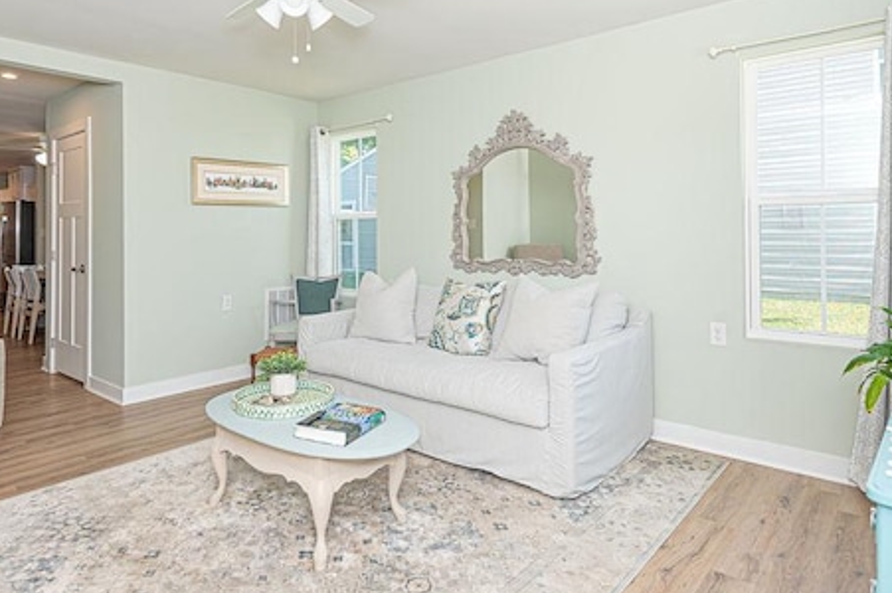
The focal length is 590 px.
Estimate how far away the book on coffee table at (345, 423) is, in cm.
229.9
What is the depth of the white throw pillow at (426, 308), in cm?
391.2
